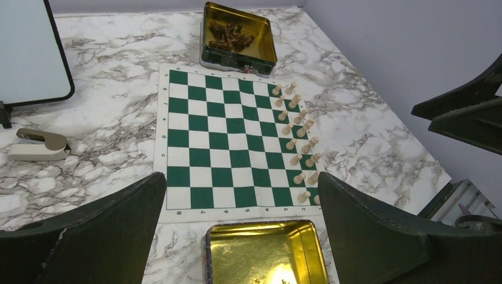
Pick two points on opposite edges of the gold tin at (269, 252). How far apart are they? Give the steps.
Physical size: about 17.7 cm
Opposite edges: (202, 252), (321, 252)
Size in the image = 321 - 202 = 119 px
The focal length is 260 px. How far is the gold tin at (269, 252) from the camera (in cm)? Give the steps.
Depth = focal length * physical size / size in the image = 260 * 17.7 / 119 = 38.7 cm
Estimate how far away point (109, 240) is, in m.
0.09
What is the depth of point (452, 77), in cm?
64.5
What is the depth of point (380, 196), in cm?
55.8
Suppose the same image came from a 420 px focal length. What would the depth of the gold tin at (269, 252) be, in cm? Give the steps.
Depth = focal length * physical size / size in the image = 420 * 17.7 / 119 = 62.5 cm
